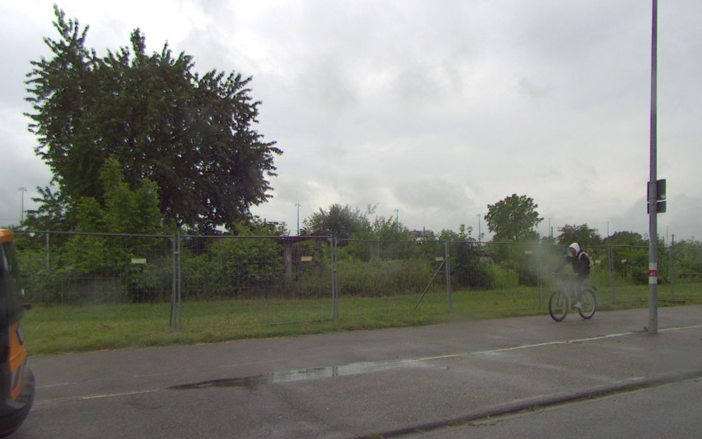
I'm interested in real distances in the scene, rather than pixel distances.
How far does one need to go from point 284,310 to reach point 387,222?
17.1 metres

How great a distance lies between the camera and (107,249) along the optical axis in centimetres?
1702

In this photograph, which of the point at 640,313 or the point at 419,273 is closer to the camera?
the point at 640,313

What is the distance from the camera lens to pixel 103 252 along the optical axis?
1641cm

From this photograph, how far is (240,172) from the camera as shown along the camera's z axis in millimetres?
30133

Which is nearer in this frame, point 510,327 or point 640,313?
point 510,327

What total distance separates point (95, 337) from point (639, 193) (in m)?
11.0

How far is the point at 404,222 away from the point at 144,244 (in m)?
16.1

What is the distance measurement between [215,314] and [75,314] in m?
3.45

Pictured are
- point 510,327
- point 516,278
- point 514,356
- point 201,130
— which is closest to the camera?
point 514,356

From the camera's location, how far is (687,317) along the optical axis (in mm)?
12802

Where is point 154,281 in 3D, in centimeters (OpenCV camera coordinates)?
(-634, 192, 1648)

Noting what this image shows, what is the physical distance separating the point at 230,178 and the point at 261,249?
29.3 ft

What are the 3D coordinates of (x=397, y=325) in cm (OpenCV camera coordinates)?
(94, 211, 1084)

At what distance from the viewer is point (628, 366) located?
728 cm

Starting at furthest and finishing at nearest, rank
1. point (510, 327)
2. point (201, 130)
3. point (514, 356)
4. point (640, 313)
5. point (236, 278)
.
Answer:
1. point (201, 130)
2. point (236, 278)
3. point (640, 313)
4. point (510, 327)
5. point (514, 356)

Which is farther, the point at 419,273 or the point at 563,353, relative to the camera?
the point at 419,273

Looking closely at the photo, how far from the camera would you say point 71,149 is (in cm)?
2249

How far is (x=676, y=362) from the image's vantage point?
7603 mm

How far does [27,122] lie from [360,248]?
17.2 metres

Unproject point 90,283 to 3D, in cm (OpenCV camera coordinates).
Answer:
(-821, 192, 1601)

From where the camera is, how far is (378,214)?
28.2 meters

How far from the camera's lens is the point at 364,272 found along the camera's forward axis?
68.3ft
